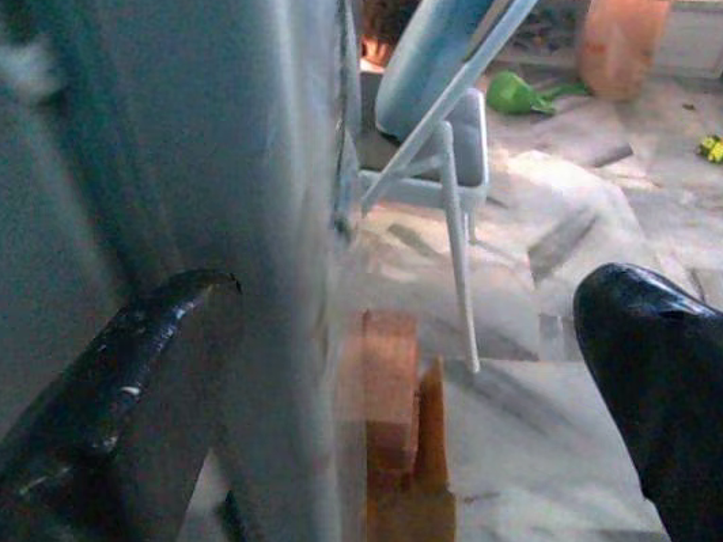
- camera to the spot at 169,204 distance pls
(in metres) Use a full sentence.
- Looking through the camera, the spot at 169,204 is about 0.097 metres away.
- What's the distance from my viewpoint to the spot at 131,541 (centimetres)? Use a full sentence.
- The spot at 131,541 has a depth from the camera of 6.6 centimetres.
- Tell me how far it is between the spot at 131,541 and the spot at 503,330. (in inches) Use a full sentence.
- The distance separating the spot at 131,541 and the spot at 503,330 is roughly 44.2 inches.
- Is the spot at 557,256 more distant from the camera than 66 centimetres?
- Yes
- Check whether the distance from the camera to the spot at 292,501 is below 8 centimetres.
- No
